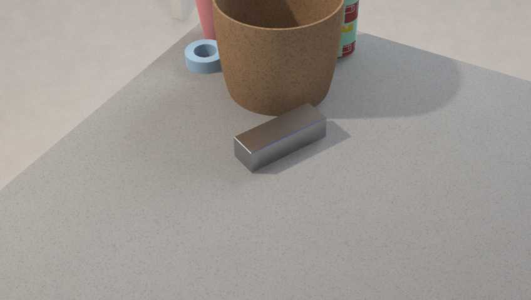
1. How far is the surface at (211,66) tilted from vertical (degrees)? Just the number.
0
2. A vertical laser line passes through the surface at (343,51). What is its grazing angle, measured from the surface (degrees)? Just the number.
0
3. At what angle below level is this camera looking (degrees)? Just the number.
42
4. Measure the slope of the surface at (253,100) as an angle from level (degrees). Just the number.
81
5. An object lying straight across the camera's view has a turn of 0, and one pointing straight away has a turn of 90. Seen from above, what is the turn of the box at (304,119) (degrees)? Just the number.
35
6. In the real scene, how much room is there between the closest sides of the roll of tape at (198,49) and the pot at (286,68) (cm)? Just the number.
1.2
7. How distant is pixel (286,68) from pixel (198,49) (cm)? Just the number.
19.7
